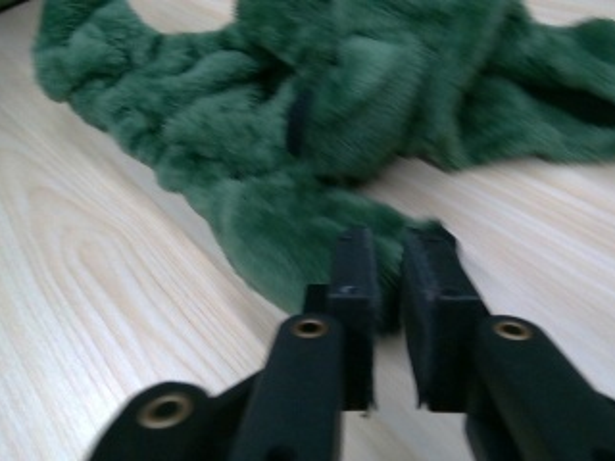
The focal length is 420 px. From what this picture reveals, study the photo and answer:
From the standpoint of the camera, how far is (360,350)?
2.94 inches

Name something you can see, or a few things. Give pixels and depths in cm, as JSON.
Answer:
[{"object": "garment", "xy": [321, 106], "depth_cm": 15.9}]

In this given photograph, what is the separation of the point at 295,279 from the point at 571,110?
149 mm

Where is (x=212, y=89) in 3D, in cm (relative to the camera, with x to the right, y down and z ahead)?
(-4.1, -6.2, 18.7)

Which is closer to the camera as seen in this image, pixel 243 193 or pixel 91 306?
pixel 243 193

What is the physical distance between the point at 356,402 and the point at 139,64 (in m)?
0.19

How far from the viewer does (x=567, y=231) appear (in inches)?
6.20

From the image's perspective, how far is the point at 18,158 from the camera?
9.11 inches

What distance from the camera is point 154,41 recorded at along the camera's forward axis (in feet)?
0.67

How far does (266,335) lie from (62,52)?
6.46 inches

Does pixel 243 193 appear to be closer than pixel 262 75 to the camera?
Yes

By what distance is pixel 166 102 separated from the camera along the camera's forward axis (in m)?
0.19

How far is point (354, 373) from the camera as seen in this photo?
0.07 metres

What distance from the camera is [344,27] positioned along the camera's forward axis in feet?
0.54

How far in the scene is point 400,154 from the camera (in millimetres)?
189

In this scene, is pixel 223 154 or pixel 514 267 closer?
pixel 514 267

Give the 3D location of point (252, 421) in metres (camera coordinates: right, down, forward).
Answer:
(-0.007, 0.023, 0.052)

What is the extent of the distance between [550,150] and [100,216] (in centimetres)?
20.4
